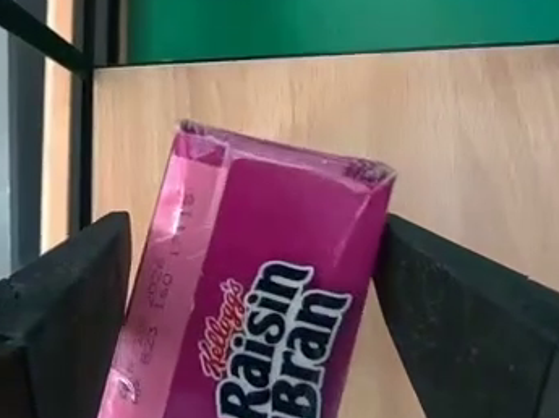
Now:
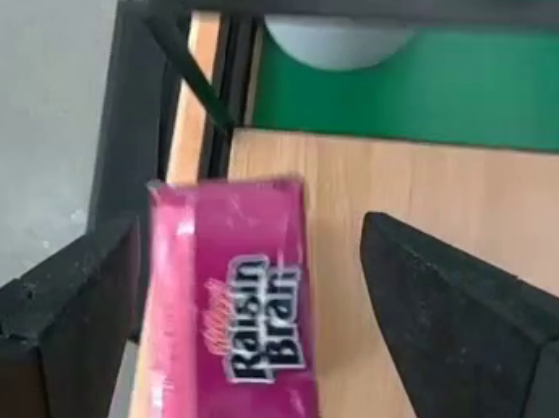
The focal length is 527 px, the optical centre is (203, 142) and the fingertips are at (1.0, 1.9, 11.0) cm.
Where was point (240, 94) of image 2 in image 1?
[107, 33]
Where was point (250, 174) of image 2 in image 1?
[118, 119]
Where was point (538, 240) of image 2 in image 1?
[432, 150]
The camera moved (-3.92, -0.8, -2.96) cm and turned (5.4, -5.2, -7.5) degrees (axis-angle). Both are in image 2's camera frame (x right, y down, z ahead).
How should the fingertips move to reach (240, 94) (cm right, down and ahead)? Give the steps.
Same point in image 1: (107, 33)
Lens distortion: small
Corrected for the turn = (107, 33) rotated by (-5.4, 5.2, 7.5) degrees = (168, 77)
Disparity in x = 168 - 240 = -72 px
Pixels from centre = 168 - 203 = -35 px
Depth = (focal length * move right - pixels from centre * move ahead) / disparity = (527 * (-3.92) - (-35) * (-2.96)) / (-72) = (-2065.84 - 103.6) / (-72) = -2169.44 / (-72) = 30.1 cm
Right of the camera = (x - centre x) * depth / focal length = (240 - 203) * 30.1 / 527 = 2.1 cm
Down from the camera = (y - centre y) * depth / focal length = (94 - 142) * 30.1 / 527 = -2.7 cm
Offset = (right, down, depth) - fingertips = (2.1, -2.7, 30.1) - (1.0, 1.9, 11.0) = (1.1, -4.6, 19.1) cm
Between the fingers? no
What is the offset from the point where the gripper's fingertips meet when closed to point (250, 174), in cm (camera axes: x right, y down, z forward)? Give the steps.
Same point in image 1: (118, 119)
Lens distortion: small
Corrected for the turn = (118, 119) rotated by (-5.4, 5.2, 7.5) degrees = (167, 161)
Disparity in x = 167 - 250 = -83 px
Pixels from centre = 167 - 203 = -36 px
Depth = (focal length * move right - pixels from centre * move ahead) / disparity = (527 * (-3.92) - (-36) * (-2.96)) / (-83) = (-2065.84 - 106.56) / (-83) = -2172.4 / (-83) = 26.2 cm
Right of the camera = (x - centre x) * depth / focal length = (250 - 203) * 26.2 / 527 = 2.3 cm
Down from the camera = (y - centre y) * depth / focal length = (174 - 142) * 26.2 / 527 = 1.6 cm
Offset = (right, down, depth) - fingertips = (2.3, 1.6, 26.2) - (1.0, 1.9, 11.0) = (1.3, -0.3, 15.2) cm
Between the fingers? no
